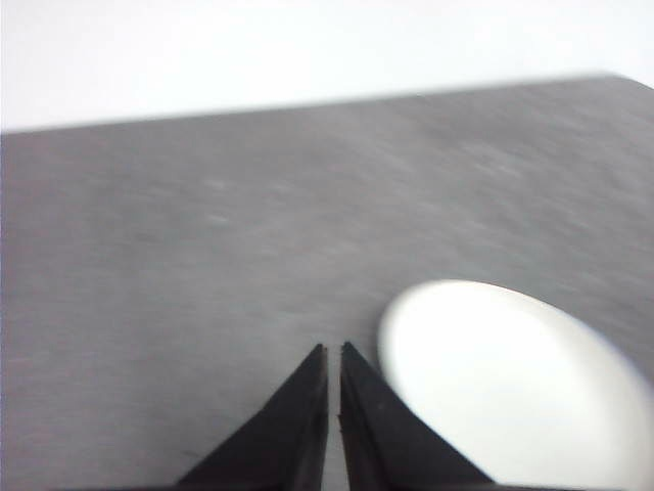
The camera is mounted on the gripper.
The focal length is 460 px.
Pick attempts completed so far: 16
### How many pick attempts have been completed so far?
16 attempts

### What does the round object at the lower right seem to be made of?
It looks like smooth ceramic or plastic, though the blur makes it hard to be certain.

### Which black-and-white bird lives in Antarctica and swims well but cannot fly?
A penguin

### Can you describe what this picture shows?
A blurry close view of a dark grey surface with a white, plate-like round object at the lower right, a bright white background at the top, and dark gripper fingers at the bottom.

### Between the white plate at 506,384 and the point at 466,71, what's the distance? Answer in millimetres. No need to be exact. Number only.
665

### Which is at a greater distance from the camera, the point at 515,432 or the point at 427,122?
point at 427,122

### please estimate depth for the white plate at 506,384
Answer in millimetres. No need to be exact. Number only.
389

